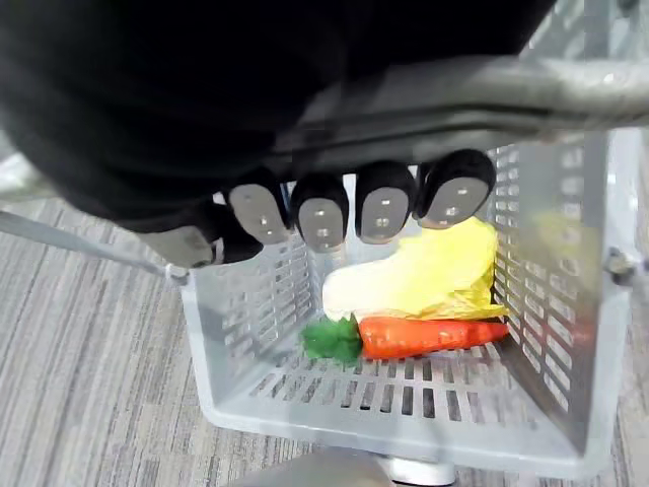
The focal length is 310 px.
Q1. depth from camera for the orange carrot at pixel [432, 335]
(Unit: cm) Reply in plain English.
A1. 31.5cm.

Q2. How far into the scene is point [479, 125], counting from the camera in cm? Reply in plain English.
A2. Its depth is about 6.8cm.

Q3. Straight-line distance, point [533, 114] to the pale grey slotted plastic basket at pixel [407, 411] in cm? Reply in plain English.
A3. Best guess: 24.0cm.

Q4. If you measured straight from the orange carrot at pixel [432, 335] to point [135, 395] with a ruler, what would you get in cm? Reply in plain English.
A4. About 58.5cm.

